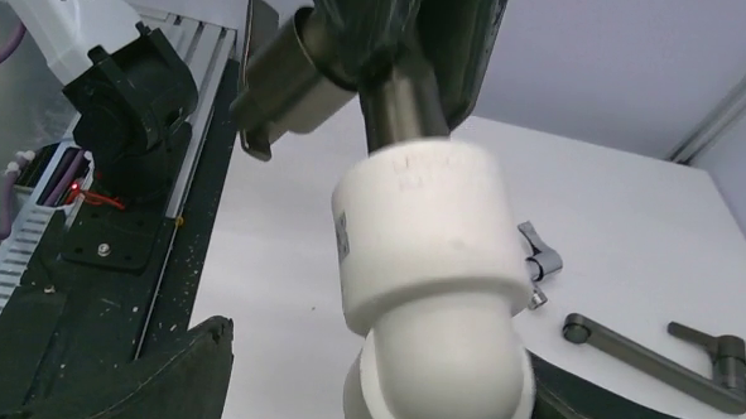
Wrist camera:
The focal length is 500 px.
How far left or right should I steer the arm to line up with the white elbow fitting? Probably 1.5 cm right.
